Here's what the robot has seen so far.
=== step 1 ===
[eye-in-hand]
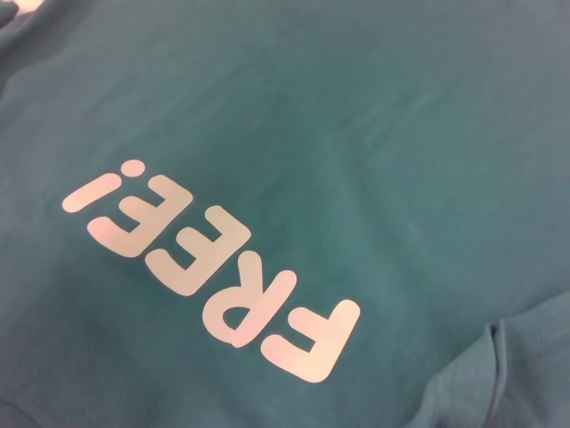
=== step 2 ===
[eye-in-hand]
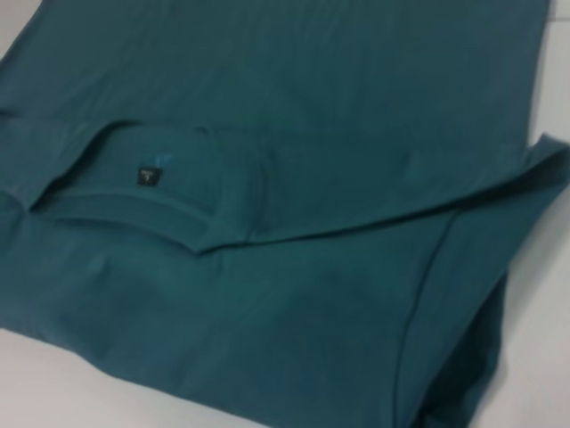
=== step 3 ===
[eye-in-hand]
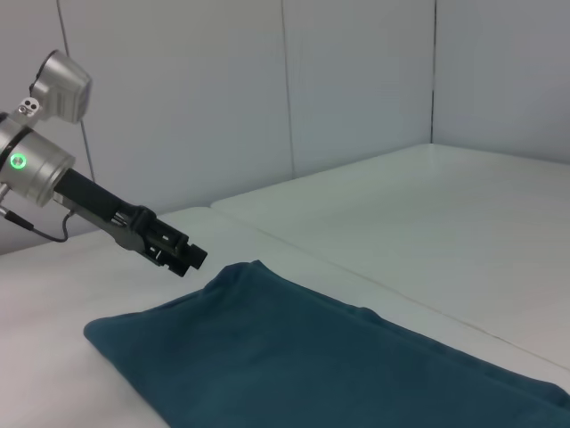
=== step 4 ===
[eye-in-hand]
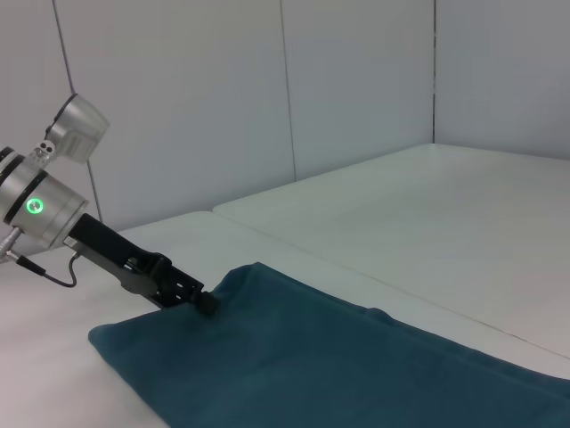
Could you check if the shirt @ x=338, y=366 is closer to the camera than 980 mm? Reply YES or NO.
YES

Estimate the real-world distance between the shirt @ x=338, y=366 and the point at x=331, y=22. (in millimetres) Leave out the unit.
766

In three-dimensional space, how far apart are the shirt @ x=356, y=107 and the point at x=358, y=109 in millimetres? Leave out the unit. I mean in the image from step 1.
2

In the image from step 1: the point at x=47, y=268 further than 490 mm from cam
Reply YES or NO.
NO

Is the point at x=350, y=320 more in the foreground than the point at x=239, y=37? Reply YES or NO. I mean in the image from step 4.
YES

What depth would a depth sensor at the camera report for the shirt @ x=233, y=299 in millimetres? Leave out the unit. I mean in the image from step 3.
615

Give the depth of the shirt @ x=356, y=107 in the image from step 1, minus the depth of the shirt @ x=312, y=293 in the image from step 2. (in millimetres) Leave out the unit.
59

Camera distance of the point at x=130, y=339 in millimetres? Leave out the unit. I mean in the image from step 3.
545

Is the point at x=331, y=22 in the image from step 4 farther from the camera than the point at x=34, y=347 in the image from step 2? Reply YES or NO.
YES

